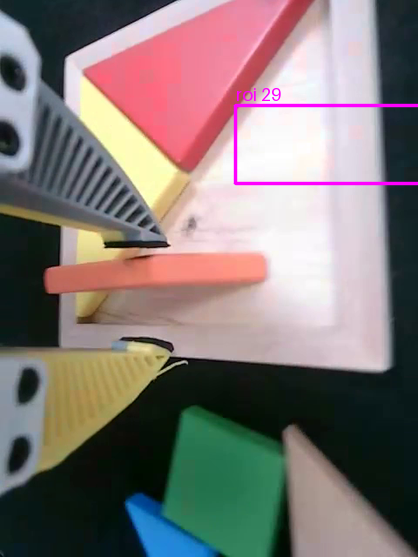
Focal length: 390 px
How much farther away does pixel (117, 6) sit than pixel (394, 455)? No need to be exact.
59 mm.

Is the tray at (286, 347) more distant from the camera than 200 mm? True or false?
False.

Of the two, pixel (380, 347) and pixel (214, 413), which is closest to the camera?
Pixel (380, 347).

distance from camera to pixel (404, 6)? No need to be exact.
118 mm.

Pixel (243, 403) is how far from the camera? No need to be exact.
137 mm.

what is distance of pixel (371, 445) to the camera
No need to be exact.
117 mm.

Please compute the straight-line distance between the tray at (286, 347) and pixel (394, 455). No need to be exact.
43 mm.

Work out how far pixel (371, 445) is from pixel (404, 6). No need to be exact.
133 mm.

